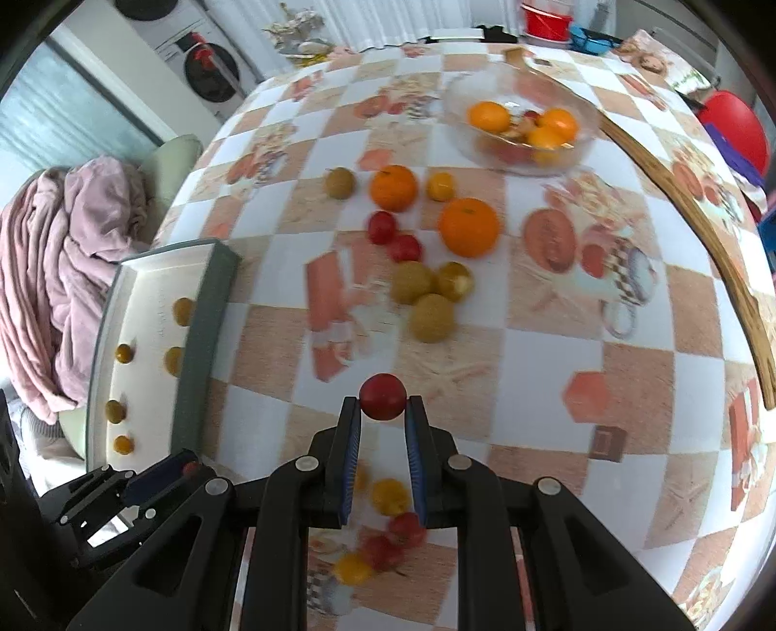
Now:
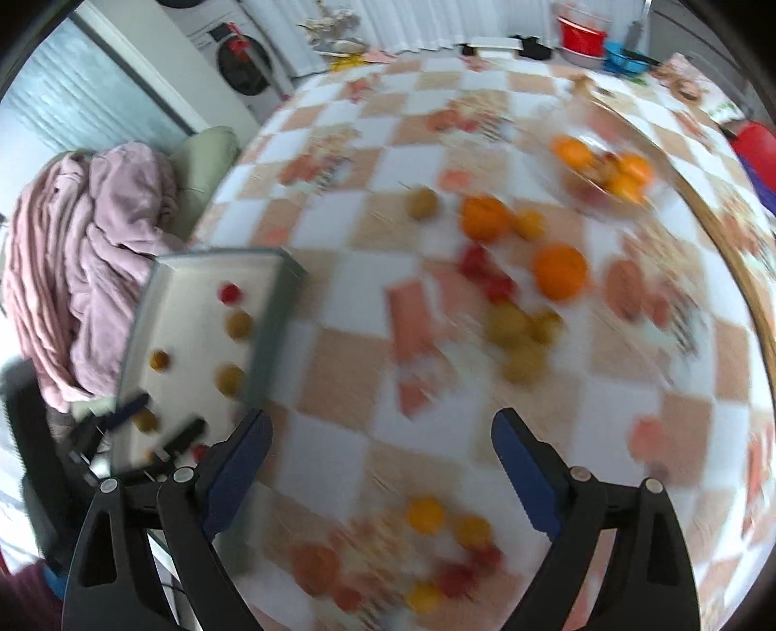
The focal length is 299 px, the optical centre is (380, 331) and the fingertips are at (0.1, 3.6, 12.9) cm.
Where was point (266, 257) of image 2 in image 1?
[204, 247]
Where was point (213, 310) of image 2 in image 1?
[165, 302]
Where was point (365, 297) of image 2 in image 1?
[289, 274]
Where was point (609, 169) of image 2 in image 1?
[528, 124]
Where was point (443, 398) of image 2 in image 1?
[355, 360]
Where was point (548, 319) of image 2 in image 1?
[456, 275]
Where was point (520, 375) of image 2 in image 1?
[429, 333]
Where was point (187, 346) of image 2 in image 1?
[146, 337]
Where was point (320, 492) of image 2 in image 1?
[250, 458]
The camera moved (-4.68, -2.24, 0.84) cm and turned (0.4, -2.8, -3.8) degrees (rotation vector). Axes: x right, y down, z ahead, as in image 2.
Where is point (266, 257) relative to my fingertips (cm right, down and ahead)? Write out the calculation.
Match in image 1: (204, 247)
Lens distortion: too large to triangulate
Depth ≈ 22.4 cm
Right of the camera ≈ -9.2 cm
Down from the camera ≈ -6.0 cm
Offset = (right, down, depth) − fingertips = (-9.2, -6.0, 22.4) − (0.1, 3.6, 12.9) = (-9.3, -9.6, 9.5) cm
Between the fingers? no
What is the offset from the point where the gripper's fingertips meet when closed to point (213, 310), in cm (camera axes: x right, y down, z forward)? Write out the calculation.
Match in image 1: (165, 302)
Lens distortion: too large to triangulate
Depth ≈ 25.7 cm
Right of the camera ≈ -16.2 cm
Down from the camera ≈ -2.0 cm
Offset = (right, down, depth) − fingertips = (-16.2, -2.0, 25.7) − (0.1, 3.6, 12.9) = (-16.3, -5.6, 12.8) cm
Between the fingers? no
